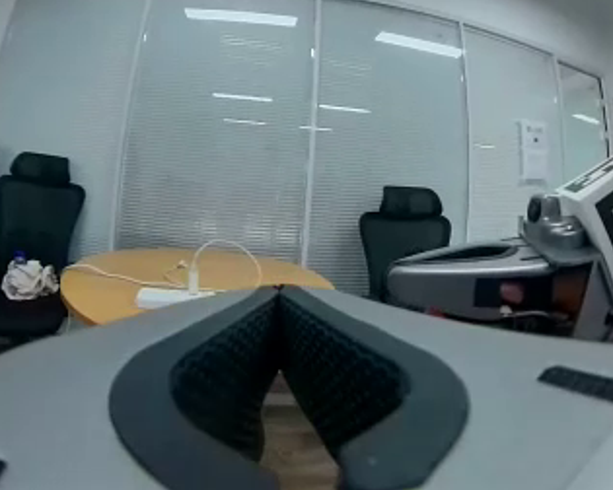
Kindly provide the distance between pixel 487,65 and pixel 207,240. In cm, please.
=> My estimate is 222.7 centimeters.
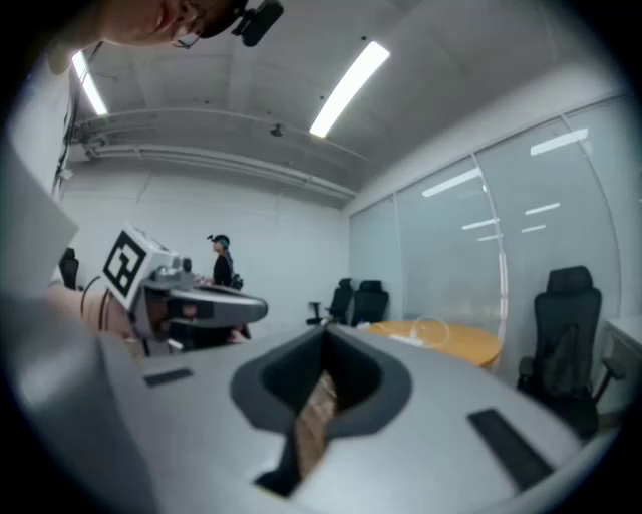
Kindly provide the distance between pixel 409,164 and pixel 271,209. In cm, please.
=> My estimate is 221.1 centimeters.
